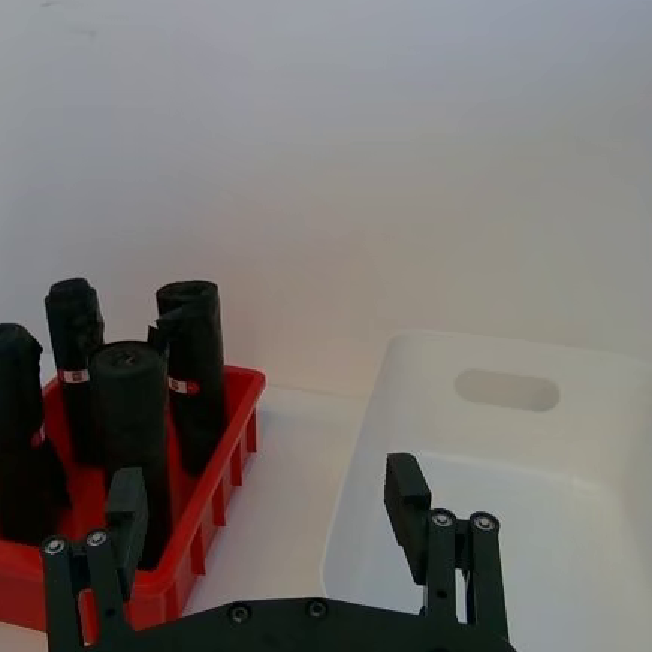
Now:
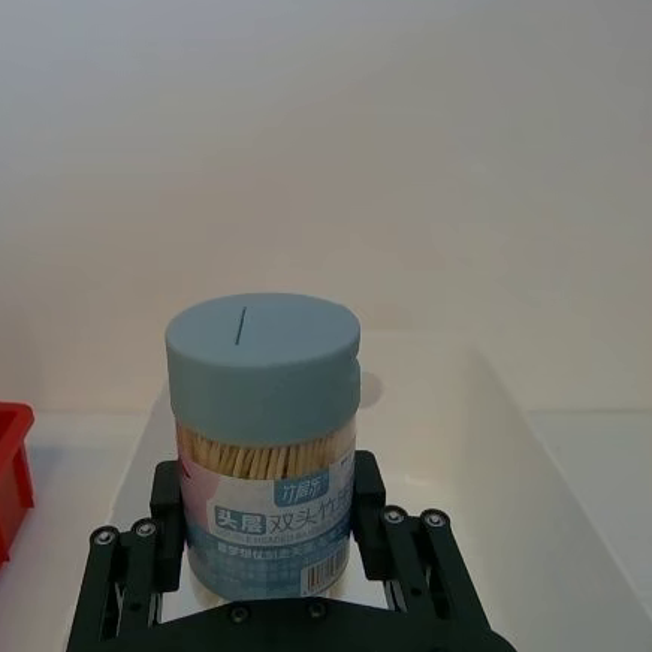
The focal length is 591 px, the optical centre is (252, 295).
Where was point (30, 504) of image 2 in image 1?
[253, 449]
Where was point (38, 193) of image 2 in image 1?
[279, 209]
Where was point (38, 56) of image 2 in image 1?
[296, 104]
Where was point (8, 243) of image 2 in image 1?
[249, 245]
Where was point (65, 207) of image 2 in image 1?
[298, 221]
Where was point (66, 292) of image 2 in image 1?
[288, 288]
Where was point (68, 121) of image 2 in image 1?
[311, 155]
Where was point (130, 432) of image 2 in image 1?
[326, 409]
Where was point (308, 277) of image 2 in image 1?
[497, 296]
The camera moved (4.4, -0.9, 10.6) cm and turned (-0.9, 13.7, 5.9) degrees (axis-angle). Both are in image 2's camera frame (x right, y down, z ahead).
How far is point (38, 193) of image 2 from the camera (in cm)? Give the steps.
Match in image 1: (279, 209)
Lens distortion: small
Corrected for the turn = (279, 209) rotated by (0.9, -13.7, -5.9) degrees = (127, 203)
Disparity in x = 127 − 38 = 89 px
Pixels from centre = 127 − 252 = -125 px
Depth = (focal length × move right − pixels from centre × move ahead) ÷ disparity = (591 × 4.4 − (-125) × 10.6) ÷ 89 = (2600.4 − (-1325)) ÷ 89 = 3925.4 ÷ 89 = 44.1 cm
